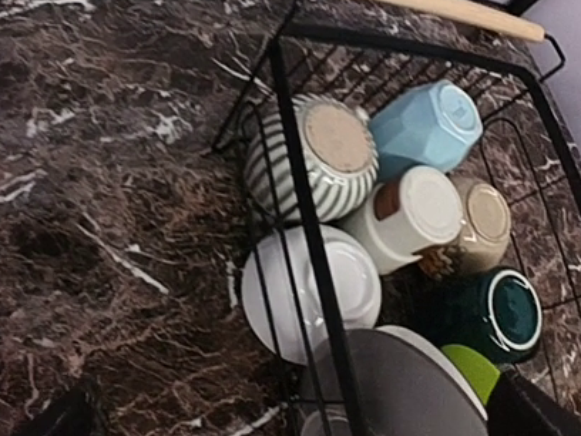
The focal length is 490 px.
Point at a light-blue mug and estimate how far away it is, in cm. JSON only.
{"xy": [432, 126], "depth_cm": 37.9}
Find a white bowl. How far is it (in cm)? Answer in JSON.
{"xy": [355, 278], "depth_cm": 33.9}
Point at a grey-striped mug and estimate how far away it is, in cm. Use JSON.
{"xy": [336, 140], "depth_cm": 35.7}
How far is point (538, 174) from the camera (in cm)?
65.9
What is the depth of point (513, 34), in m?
0.387
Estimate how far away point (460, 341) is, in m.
0.350
